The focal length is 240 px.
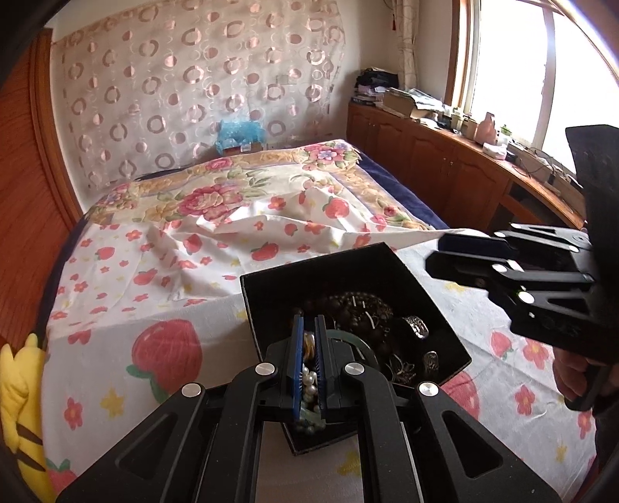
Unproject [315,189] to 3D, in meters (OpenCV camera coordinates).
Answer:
(0.019, -0.230, 0.722)

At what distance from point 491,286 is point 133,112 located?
79.86 inches

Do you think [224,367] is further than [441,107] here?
No

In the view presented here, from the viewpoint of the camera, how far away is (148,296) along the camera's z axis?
461 mm

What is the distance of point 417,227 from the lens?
2.583ft

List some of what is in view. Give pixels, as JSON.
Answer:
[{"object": "yellow plush", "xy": [17, 387]}, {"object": "black open box", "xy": [248, 302]}]

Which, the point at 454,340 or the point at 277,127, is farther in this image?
the point at 277,127

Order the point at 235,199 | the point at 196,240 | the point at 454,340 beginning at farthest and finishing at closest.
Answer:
the point at 235,199, the point at 196,240, the point at 454,340

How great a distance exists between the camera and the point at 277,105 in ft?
5.169

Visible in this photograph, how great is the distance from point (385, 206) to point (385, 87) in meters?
1.411

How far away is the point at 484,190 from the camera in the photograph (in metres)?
0.982

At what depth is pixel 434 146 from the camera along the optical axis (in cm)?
119.3

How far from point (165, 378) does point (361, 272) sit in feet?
0.653

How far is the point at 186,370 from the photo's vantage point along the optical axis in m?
0.168

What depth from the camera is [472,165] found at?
996 mm

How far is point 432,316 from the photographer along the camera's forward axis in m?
0.157

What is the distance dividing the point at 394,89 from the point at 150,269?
1772 millimetres

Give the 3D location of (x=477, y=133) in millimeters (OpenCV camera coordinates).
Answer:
(1075, -825, 1060)
